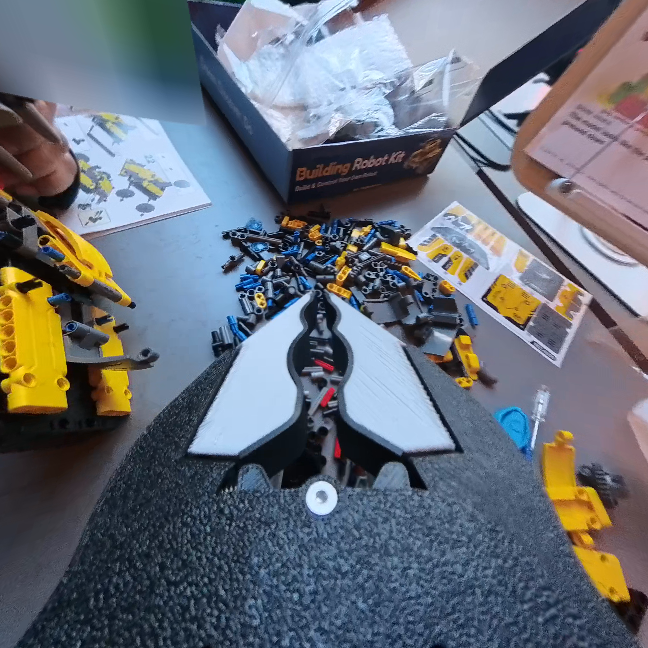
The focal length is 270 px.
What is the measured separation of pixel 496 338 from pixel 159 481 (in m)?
0.28

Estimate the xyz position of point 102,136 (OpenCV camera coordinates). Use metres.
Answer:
(-0.239, -0.202, 0.292)

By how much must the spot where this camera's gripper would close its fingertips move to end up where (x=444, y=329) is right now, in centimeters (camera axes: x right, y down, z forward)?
(10.8, 1.9, 8.9)

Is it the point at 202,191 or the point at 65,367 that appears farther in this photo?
the point at 202,191

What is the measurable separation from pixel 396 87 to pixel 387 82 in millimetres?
13

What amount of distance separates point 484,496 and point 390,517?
2.2 cm

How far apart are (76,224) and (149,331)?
127 mm

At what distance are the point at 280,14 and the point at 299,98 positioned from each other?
3.09 inches

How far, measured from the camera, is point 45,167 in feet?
0.66

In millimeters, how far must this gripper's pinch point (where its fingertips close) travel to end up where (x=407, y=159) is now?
267

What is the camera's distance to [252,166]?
0.32 m

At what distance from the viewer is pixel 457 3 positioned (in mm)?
389

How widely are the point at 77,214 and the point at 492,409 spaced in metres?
0.40

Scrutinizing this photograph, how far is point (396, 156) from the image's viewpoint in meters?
0.31

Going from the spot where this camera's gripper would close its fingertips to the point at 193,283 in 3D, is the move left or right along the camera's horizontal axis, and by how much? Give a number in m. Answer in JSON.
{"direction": "left", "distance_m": 0.111}

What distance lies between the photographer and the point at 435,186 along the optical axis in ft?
1.20

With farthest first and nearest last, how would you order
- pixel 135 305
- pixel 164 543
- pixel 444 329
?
pixel 444 329
pixel 135 305
pixel 164 543

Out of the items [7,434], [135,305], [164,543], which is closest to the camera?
[164,543]

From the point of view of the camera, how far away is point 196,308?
22.2 centimetres

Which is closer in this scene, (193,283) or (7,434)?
(7,434)

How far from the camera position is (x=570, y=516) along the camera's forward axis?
0.18 meters

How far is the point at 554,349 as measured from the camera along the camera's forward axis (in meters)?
0.27

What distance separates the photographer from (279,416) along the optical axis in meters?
0.07

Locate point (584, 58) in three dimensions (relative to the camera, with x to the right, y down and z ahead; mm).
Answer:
(237, -242, 248)

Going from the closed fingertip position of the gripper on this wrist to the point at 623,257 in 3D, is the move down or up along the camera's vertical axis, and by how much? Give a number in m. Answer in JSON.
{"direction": "up", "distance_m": 0.071}

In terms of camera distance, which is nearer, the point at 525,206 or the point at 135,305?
the point at 135,305

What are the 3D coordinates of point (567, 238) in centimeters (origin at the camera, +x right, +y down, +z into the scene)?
(31.5, -11.1, 35.2)
